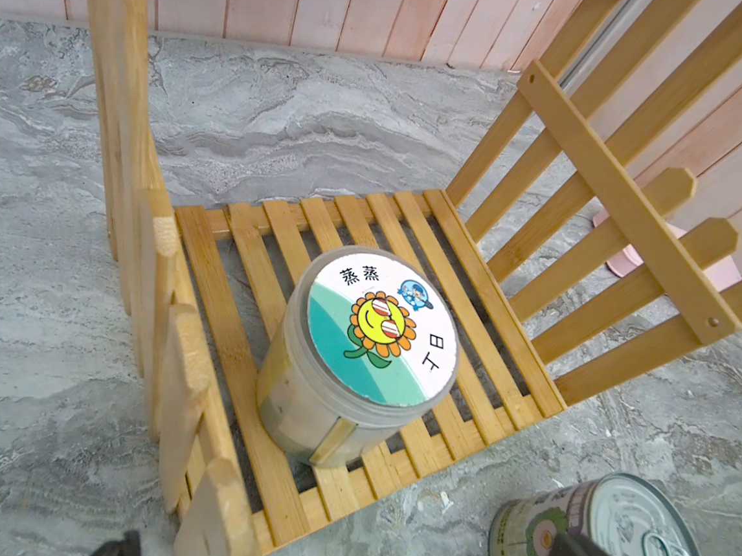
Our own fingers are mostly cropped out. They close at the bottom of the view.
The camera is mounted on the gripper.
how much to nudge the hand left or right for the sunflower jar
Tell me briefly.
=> For the sunflower jar: 0.7 centimetres right.
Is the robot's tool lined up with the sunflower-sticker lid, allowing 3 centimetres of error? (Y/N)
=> Y
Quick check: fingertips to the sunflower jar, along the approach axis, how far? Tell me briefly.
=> 9.2 centimetres along the approach axis.
